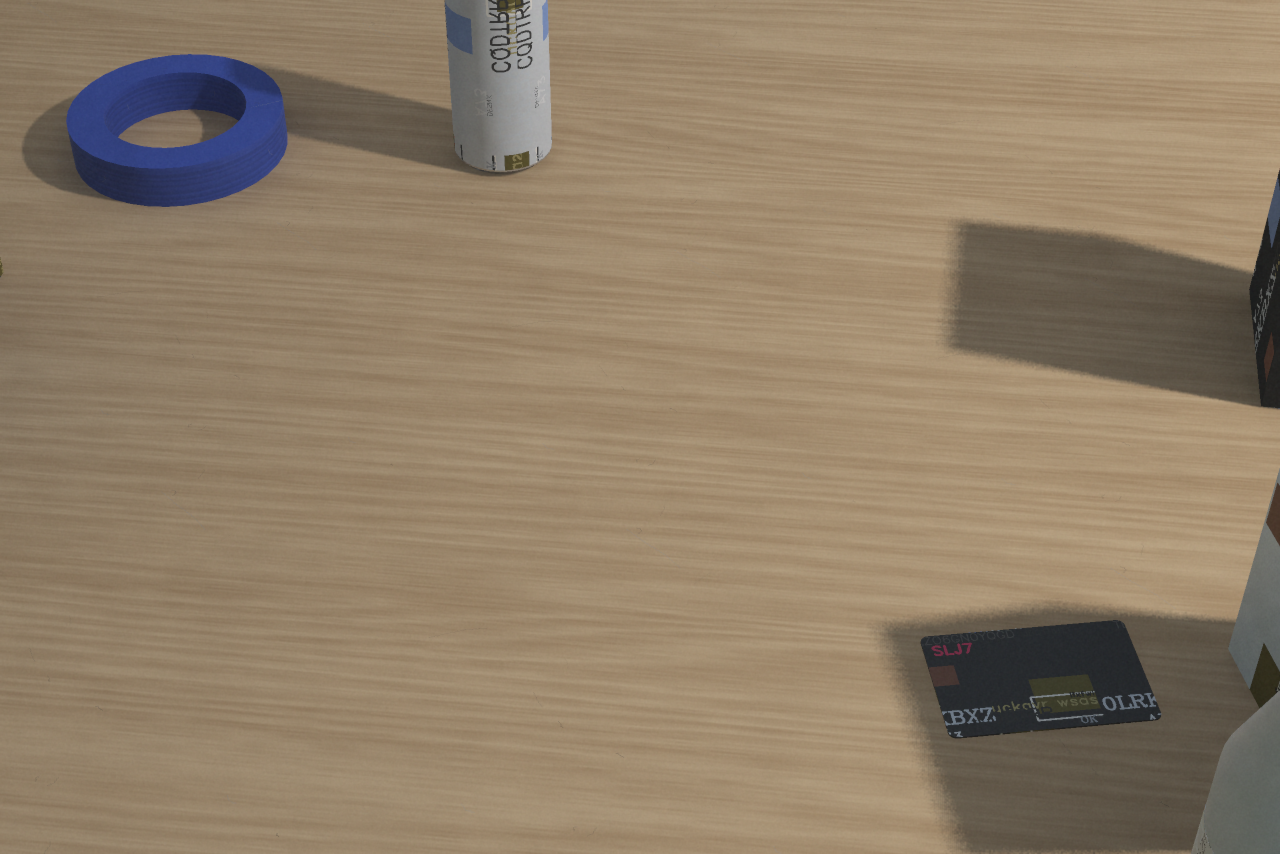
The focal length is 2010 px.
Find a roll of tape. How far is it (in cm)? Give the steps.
Pixel: (181, 165)
Opposite edges: (71, 145), (284, 115)
Span in the image = sqrt((284 - 71)^2 + (145 - 115)^2) = 215 px
True span ≈ 11.2 cm
Depth = focal length * true span / span in the image = 2010 * 11.2 / 215 = 104.7 cm
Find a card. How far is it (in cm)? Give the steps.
Pixel: (1038, 679)
Opposite edges: (934, 688), (1142, 669)
Span in the image = sqrt((1142 - 934)^2 + (688 - 669)^2) = 209 px
True span ≈ 8.6 cm
Depth = focal length * true span / span in the image = 2010 * 8.6 / 209 = 82.7 cm
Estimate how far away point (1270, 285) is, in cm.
94.7
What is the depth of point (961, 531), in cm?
87.3
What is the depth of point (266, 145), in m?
1.07
